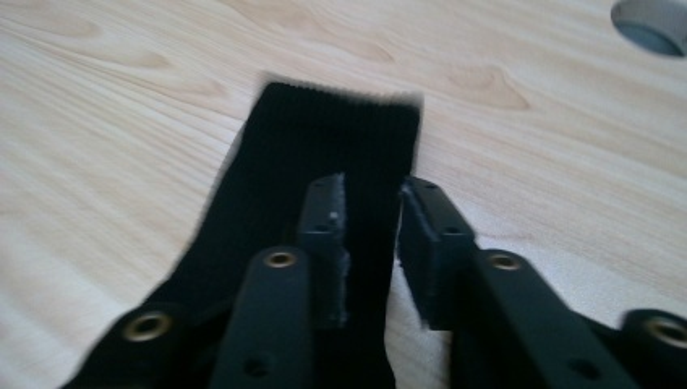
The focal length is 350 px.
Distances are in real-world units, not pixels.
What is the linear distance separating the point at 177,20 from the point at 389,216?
0.540ft

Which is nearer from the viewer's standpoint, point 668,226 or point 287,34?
point 668,226

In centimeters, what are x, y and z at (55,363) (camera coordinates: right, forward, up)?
(-9.3, 11.4, -5.5)

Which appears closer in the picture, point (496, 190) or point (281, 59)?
point (496, 190)

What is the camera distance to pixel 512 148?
15.0 cm

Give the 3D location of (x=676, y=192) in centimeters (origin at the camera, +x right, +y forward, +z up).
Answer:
(13.3, 13.9, 0.1)

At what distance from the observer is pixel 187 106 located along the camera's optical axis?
0.162 metres

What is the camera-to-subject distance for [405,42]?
18.0 centimetres

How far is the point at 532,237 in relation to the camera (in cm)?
13.2

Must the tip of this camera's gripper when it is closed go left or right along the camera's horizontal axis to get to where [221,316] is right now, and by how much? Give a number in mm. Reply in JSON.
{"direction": "left", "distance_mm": 30}

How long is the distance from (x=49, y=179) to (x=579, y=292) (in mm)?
210

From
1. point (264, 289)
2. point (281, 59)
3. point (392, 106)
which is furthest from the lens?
point (281, 59)

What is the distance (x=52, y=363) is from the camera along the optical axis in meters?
0.114

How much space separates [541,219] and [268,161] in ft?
0.352

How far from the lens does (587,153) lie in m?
0.148

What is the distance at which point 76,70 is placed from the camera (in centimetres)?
17.3

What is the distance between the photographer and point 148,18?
0.190 m

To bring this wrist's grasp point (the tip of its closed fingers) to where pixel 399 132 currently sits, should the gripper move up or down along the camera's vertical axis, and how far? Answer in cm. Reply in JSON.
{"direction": "up", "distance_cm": 3.1}

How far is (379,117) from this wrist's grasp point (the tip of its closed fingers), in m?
0.050

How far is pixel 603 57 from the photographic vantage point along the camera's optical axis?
173 millimetres

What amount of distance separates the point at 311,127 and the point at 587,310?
0.390 ft

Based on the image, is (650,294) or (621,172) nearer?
(650,294)

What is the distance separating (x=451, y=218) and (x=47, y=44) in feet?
0.726

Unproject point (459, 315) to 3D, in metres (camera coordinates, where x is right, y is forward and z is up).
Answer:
(0.025, 0.074, -0.026)

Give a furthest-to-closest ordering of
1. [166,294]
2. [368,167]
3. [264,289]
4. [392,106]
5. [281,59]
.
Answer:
1. [281,59]
2. [392,106]
3. [368,167]
4. [166,294]
5. [264,289]

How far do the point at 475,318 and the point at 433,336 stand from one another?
0.186ft

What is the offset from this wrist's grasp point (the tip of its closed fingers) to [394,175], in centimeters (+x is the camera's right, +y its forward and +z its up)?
(0.9, 1.1, 1.3)
